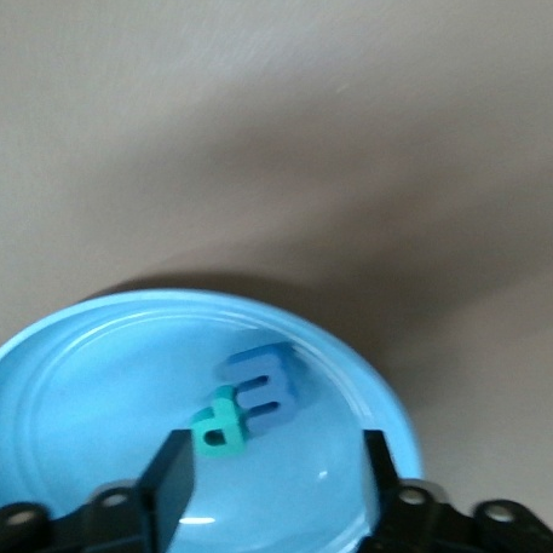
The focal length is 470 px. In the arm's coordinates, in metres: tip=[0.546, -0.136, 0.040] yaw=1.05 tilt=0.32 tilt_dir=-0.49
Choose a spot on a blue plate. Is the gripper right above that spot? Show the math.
Blue plate: at (12, 379)
Going straight down, the gripper lands at: (280, 392)
Offset right in the image: about -0.106 m
Offset up in the image: about 0.013 m
Image right, in the arm's axes = (cos(yaw), sin(yaw)) = (cos(1.05), sin(1.05)) = (0.498, 0.867)
Image up, in the arm's axes = (-sin(yaw), cos(yaw)) = (-0.867, 0.498)
Move = offset right * image right + offset up * image up = -0.106 * (0.498, 0.867) + 0.013 * (-0.867, 0.498) = (-0.064, -0.085) m
Goal = tip + move = (0.546, -0.136) + (-0.064, -0.085) = (0.482, -0.221) m
Length of the move = sqrt((-0.064)^2 + (-0.085)^2) = 0.106 m
Lined up (within 0.02 m)? 0.106 >= 0.02, so no
